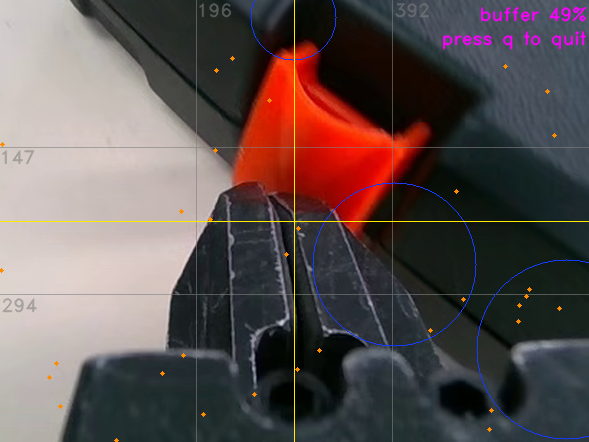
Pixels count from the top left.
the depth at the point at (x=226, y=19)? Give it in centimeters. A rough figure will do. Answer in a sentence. The point at (x=226, y=19) appears at a camera distance of 10cm.
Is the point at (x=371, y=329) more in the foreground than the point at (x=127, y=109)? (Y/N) Y
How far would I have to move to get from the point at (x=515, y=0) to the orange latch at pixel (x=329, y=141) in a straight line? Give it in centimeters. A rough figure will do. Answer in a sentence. distance from the point at (x=515, y=0) to the orange latch at pixel (x=329, y=141) is roughly 4cm
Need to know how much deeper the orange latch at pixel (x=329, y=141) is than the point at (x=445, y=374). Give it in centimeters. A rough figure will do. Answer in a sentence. The camera's distance to the orange latch at pixel (x=329, y=141) is greater than its distance to the point at (x=445, y=374) by 4cm.
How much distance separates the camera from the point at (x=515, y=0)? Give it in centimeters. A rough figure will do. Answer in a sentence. The photo places the point at (x=515, y=0) at a depth of 10cm.
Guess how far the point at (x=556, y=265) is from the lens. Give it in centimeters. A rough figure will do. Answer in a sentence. The photo places the point at (x=556, y=265) at a depth of 9cm.
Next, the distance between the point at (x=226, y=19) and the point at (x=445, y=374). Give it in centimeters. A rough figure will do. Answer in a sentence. From the point at (x=226, y=19) to the point at (x=445, y=374) it is 7cm.
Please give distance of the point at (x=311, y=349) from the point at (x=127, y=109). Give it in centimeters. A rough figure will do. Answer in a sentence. The straight-line distance between the point at (x=311, y=349) and the point at (x=127, y=109) is 12cm.
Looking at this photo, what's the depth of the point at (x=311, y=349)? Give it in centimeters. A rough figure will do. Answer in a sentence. The scene depth at the point at (x=311, y=349) is 7cm.
